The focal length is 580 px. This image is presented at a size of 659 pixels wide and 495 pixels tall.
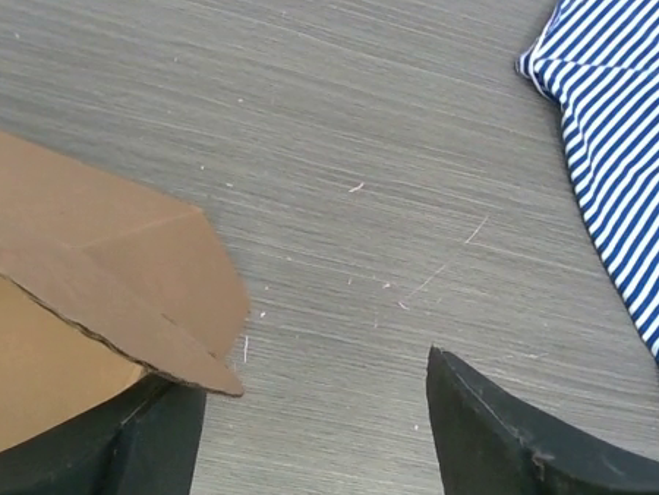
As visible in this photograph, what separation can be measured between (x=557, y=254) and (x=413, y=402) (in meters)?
0.157

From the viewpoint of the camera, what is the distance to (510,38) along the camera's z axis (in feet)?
1.550

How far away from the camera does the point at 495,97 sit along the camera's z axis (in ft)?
1.490

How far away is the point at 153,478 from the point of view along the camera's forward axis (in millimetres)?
102

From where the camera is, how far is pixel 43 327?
34.0 cm

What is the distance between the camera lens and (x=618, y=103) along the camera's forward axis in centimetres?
45.8

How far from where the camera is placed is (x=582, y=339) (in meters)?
0.411

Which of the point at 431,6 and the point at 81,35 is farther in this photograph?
the point at 431,6

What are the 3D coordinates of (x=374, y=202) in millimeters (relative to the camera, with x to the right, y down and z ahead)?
(31, -31, 409)

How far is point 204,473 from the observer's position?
0.337 meters

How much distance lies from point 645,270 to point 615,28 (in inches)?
8.01

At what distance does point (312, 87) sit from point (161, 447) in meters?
0.353

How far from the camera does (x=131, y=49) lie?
40.6cm

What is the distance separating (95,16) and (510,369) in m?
0.378

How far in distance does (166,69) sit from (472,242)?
247 millimetres

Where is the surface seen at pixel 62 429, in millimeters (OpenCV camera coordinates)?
(-43, 29, 90)

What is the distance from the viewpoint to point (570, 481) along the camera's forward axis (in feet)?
0.212

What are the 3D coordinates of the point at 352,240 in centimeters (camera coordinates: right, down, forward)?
(1.6, -0.4, 39.8)

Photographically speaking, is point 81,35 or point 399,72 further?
point 399,72

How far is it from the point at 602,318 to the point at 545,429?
0.370m

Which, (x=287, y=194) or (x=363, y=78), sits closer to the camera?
(x=287, y=194)

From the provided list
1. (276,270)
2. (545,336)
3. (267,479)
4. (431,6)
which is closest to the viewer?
(267,479)

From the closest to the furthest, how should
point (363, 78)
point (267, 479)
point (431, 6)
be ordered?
point (267, 479) → point (363, 78) → point (431, 6)
